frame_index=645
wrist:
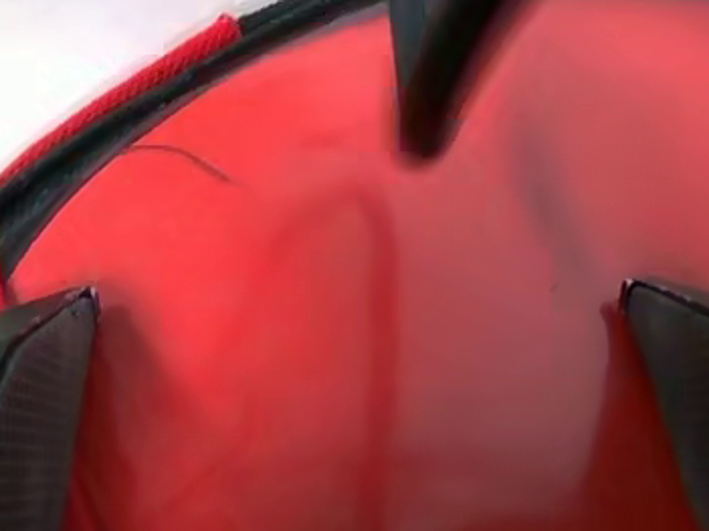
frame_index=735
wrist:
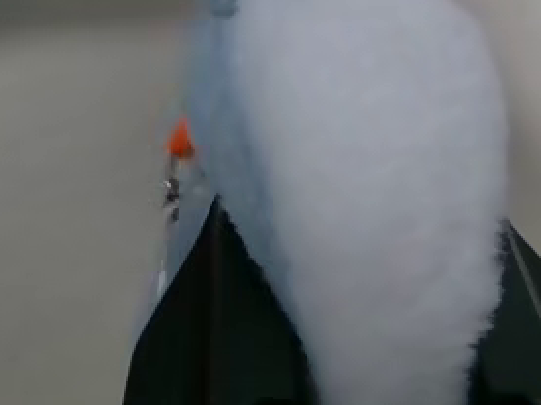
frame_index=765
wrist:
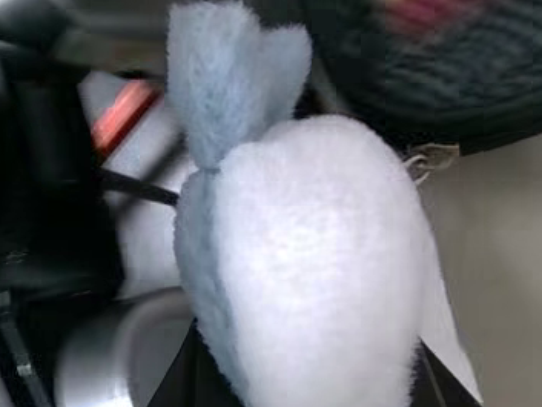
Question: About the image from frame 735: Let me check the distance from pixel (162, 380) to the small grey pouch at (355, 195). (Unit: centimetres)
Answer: 2 centimetres

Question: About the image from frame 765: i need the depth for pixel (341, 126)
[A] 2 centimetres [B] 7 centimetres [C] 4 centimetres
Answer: [B]

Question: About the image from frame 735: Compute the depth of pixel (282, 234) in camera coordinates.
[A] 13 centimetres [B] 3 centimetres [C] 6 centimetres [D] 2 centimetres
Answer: [C]

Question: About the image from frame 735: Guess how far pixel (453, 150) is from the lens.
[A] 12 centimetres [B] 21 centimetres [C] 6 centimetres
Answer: [C]

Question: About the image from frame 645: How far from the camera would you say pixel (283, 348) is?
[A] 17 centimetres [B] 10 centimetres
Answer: [B]

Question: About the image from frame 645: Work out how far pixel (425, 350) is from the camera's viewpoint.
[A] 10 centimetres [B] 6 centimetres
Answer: [A]

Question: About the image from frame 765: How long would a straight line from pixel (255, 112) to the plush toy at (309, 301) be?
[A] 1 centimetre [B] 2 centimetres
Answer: [B]

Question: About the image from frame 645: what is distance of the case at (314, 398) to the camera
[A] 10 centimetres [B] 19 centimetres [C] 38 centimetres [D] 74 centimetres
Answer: [A]

